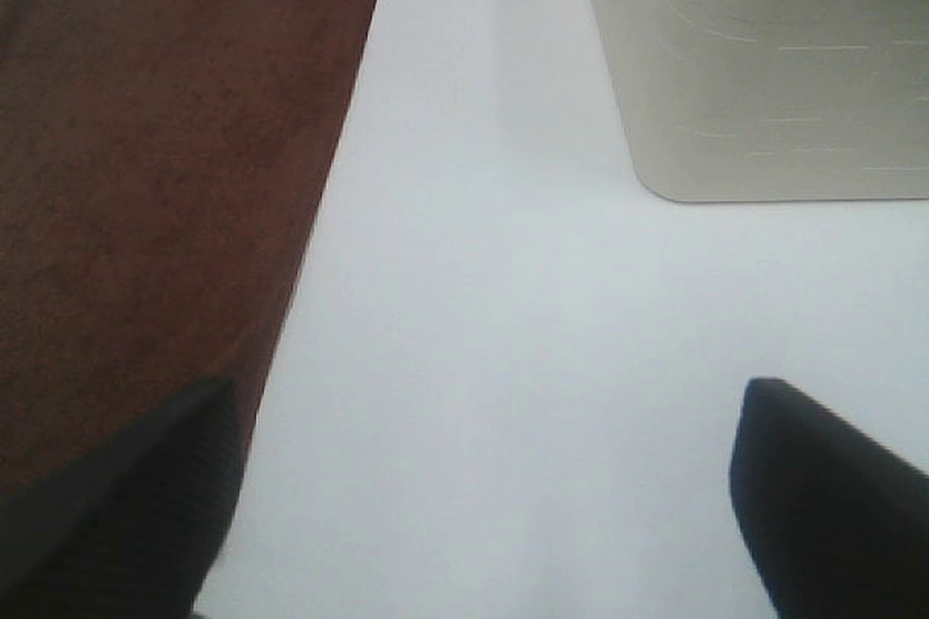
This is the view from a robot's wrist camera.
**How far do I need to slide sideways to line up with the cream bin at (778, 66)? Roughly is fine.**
Right: 14cm.

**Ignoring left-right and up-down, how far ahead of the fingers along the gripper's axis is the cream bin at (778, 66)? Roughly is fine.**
26cm.

